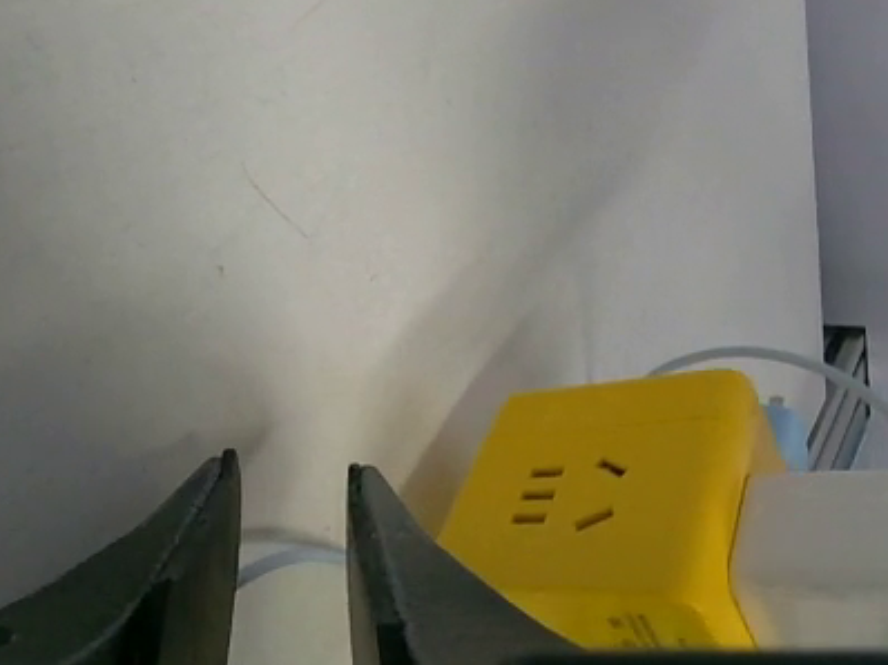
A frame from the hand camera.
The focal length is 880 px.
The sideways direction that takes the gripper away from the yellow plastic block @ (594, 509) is left.
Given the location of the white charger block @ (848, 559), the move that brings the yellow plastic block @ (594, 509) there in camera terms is 3.3 cm right, 0.4 cm down and 2.5 cm back.
